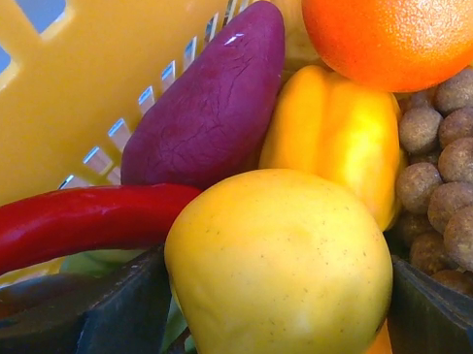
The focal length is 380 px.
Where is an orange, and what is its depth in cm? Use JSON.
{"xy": [394, 33], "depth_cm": 13.1}
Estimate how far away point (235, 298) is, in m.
0.099
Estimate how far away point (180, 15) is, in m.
0.131
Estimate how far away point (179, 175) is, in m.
0.162
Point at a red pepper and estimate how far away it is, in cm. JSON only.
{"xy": [40, 228], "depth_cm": 10.8}
